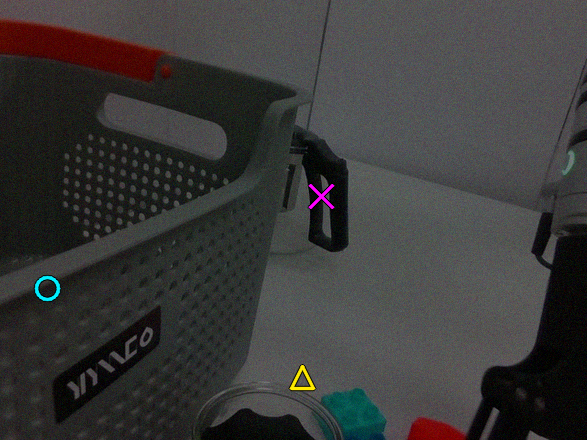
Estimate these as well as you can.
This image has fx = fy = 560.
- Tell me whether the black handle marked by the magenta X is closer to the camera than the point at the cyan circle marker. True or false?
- False
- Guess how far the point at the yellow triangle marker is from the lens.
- About 15.7 in
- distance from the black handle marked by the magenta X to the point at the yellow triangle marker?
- About 8.5 in
